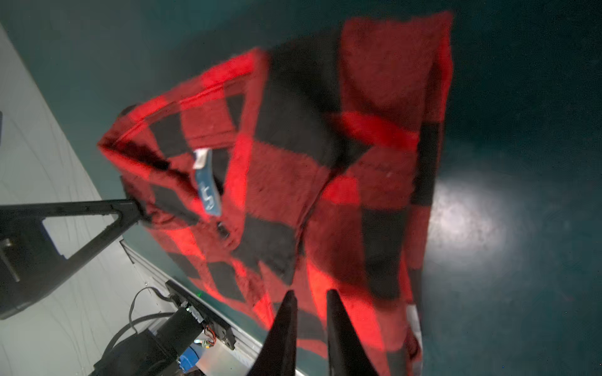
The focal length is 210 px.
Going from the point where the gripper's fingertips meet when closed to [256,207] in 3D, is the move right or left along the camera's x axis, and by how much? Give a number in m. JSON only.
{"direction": "left", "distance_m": 0.024}

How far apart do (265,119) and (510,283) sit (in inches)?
5.46

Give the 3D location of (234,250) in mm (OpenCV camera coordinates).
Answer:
(-49, 45, 147)

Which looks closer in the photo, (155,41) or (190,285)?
(155,41)

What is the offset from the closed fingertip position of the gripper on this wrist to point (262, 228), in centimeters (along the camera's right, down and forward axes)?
(-2.2, -2.7, 2.0)

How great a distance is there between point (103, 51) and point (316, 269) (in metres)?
0.29

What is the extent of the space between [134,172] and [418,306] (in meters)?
0.23

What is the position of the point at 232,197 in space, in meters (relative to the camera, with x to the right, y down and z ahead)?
(-0.040, 0.008, 0.116)

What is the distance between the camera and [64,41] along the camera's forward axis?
0.25 meters

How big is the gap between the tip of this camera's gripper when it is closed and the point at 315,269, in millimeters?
18

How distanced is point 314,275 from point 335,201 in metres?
0.04

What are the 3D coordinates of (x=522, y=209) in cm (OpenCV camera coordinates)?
(9.2, 1.1, 8.9)

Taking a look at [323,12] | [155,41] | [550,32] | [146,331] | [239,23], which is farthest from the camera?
[146,331]

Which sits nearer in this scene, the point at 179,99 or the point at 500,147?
the point at 500,147

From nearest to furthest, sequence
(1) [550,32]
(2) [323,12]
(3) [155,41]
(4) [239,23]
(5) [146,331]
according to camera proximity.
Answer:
(1) [550,32] → (2) [323,12] → (4) [239,23] → (3) [155,41] → (5) [146,331]

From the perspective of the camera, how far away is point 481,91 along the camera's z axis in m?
0.08

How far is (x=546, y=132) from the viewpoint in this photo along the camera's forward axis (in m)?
0.08

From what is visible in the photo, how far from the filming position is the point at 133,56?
0.623ft

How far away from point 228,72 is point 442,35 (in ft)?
0.28

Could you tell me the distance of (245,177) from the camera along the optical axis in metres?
0.11

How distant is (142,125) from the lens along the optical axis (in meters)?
0.14

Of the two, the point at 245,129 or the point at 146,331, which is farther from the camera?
the point at 146,331

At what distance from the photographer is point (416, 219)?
0.355 feet

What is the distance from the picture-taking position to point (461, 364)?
14.0 cm

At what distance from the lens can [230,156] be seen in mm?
109

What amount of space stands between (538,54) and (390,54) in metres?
0.05

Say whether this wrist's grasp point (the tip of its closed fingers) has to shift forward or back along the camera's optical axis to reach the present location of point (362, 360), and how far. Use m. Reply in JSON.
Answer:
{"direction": "back", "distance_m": 0.031}
